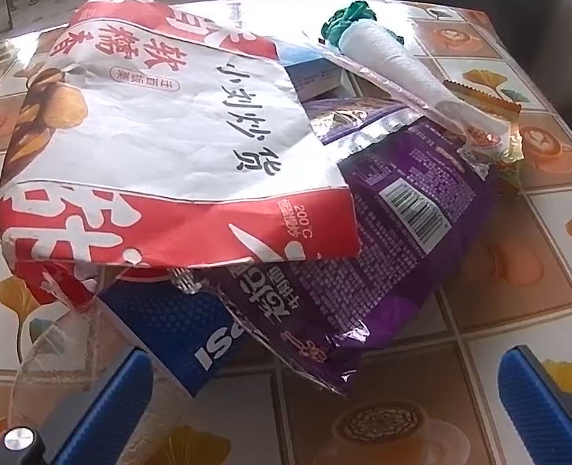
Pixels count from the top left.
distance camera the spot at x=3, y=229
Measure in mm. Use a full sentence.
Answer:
Along the camera's viewing axis, the spot at x=3, y=229 is 109 mm out.
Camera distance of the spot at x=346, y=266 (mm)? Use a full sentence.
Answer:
Seen from the camera, the spot at x=346, y=266 lies at a depth of 174 mm.
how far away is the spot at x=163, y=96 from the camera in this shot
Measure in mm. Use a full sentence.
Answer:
In this image, the depth of the spot at x=163, y=96 is roughly 176 mm.
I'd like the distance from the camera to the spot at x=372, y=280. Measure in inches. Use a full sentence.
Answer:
The z-distance from the camera to the spot at x=372, y=280 is 7.0 in.
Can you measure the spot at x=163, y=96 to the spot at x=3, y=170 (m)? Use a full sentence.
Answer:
The direct distance between the spot at x=163, y=96 and the spot at x=3, y=170 works out to 0.078 m.
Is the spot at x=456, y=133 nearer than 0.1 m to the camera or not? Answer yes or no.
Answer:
no
